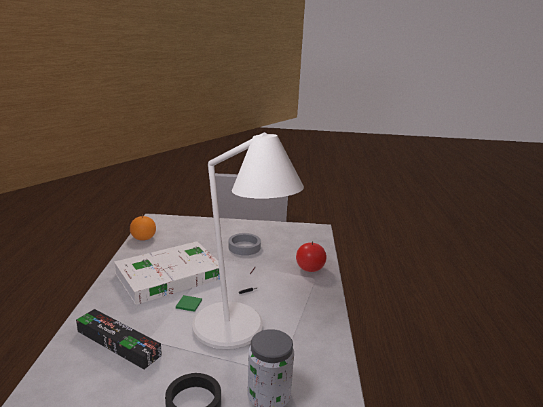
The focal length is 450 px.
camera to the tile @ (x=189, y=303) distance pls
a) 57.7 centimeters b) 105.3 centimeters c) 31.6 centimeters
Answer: b
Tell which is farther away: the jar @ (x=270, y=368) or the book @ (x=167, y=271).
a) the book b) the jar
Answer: a
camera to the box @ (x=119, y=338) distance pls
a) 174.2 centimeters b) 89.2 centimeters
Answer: b
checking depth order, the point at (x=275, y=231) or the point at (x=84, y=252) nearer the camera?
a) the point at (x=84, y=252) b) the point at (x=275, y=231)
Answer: b
